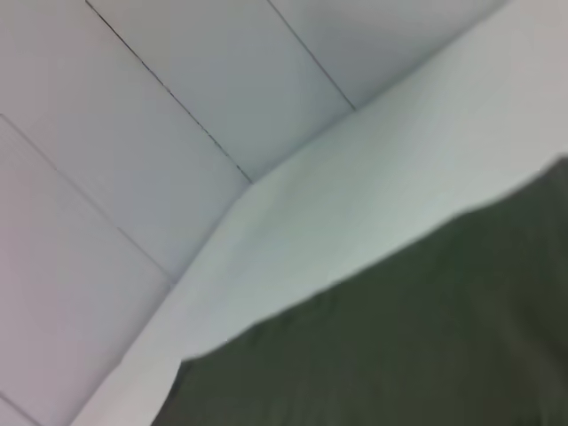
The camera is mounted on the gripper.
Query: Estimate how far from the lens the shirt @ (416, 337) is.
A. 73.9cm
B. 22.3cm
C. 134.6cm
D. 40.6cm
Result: D.
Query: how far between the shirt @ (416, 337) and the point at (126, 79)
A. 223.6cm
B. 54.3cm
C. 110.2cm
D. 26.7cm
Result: C.
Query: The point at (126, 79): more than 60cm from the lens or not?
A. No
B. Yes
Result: B.
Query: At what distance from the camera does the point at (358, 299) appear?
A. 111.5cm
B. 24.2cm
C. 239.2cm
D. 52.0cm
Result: D.
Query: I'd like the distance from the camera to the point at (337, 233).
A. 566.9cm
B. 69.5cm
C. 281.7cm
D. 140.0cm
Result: B.
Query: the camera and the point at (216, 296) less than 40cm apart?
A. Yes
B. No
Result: B.
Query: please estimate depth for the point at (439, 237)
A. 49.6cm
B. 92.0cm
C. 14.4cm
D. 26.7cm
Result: A.
